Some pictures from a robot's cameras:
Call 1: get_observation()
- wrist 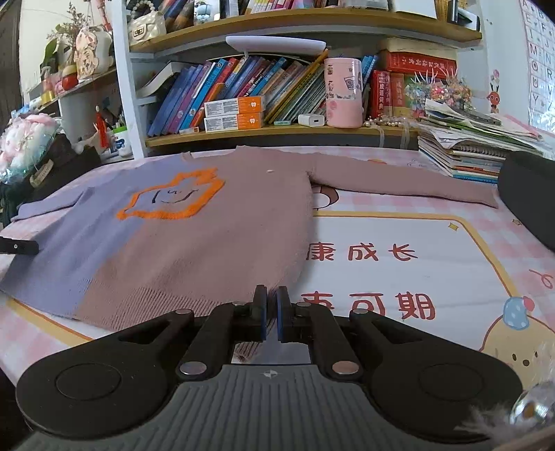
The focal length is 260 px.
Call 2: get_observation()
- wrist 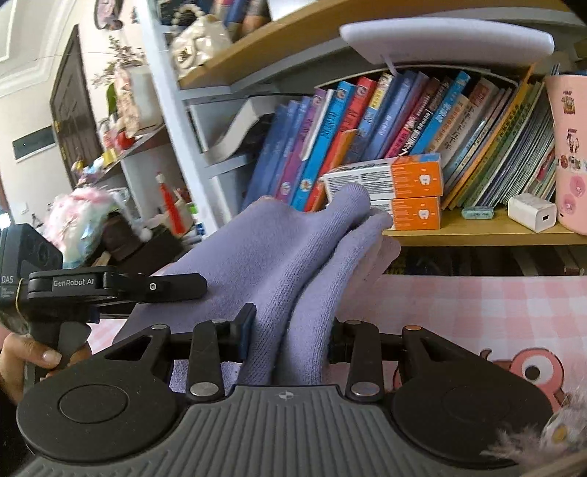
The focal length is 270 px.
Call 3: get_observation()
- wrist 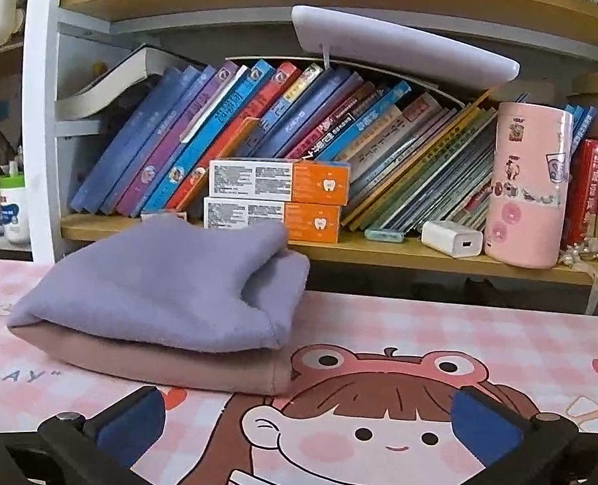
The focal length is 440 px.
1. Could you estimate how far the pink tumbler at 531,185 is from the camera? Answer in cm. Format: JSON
{"result_cm": 39.0}
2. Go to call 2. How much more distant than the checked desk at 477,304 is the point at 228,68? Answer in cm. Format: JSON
{"result_cm": 15.1}
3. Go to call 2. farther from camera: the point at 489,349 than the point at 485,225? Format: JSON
{"result": false}
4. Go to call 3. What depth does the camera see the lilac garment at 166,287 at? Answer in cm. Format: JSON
{"result_cm": 27.9}
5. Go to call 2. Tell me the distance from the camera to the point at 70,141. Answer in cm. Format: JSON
{"result_cm": 156.7}
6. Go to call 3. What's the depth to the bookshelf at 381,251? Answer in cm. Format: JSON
{"result_cm": 44.4}
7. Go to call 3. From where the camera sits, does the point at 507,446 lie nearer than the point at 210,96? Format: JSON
{"result": true}
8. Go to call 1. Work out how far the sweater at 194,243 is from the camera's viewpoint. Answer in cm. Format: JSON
{"result_cm": 23.4}
